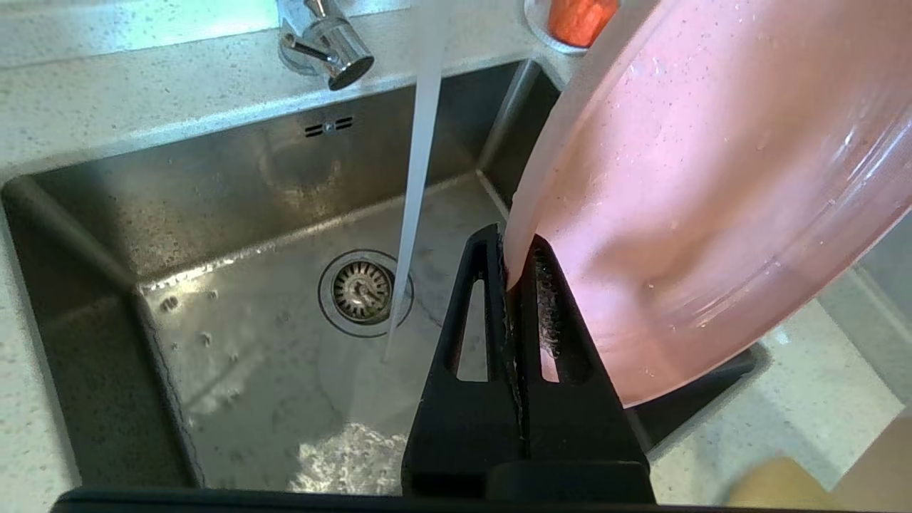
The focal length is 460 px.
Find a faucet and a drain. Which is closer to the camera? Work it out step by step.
Faucet: pixel (321, 45), depth ≈ 37.6 cm
Drain: pixel (356, 280), depth ≈ 55.8 cm
Depths: 37.6 < 55.8
Closer to the camera: faucet
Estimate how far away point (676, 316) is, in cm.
20.0
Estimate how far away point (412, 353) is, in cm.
53.5
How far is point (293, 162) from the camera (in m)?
0.469
